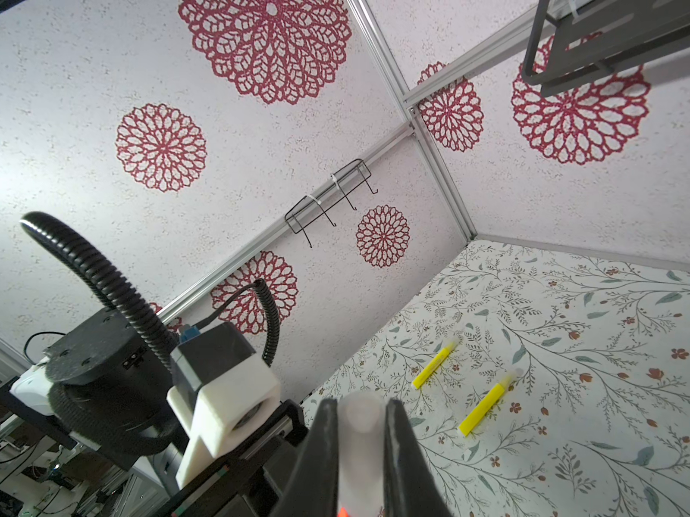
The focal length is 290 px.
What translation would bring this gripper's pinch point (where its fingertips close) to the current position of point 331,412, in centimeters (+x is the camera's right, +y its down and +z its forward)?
(-0.8, -0.7, -1.3)

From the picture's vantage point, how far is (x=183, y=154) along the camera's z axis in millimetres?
661

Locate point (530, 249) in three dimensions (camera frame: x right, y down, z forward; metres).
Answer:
(0.444, -0.021, 0.662)

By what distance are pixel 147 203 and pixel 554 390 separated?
32.74 inches

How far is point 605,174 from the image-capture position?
470mm

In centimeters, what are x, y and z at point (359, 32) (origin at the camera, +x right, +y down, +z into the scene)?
(3.9, -54.1, 72.5)

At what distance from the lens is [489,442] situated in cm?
41.6

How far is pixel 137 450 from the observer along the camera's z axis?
0.196m

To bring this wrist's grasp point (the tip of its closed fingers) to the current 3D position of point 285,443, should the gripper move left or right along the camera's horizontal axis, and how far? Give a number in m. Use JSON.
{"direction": "left", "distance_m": 0.041}

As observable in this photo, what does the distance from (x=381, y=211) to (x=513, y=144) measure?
35.8 centimetres

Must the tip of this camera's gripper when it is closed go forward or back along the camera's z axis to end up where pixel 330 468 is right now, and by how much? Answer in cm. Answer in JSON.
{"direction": "back", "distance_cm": 3.0}

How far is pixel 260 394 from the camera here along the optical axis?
0.137m

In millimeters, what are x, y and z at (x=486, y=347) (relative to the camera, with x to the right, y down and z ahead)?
(270, 159, 538)

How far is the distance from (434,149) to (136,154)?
72.3cm

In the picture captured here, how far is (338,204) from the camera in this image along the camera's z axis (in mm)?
777

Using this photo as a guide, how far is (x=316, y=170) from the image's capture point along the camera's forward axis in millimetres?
750

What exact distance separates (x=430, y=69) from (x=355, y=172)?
282mm

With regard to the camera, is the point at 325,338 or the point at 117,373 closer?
the point at 117,373

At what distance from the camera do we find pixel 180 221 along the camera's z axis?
0.681 meters

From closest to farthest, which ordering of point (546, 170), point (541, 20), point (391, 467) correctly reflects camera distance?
point (391, 467), point (541, 20), point (546, 170)

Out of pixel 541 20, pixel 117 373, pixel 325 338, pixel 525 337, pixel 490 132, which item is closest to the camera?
pixel 117 373

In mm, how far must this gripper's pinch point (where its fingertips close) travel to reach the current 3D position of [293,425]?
137

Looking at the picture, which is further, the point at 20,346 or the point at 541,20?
the point at 20,346

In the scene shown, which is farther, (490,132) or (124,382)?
(490,132)

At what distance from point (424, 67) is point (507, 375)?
63.6 cm

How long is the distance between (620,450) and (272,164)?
76.6 cm

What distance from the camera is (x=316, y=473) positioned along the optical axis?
2.53 inches
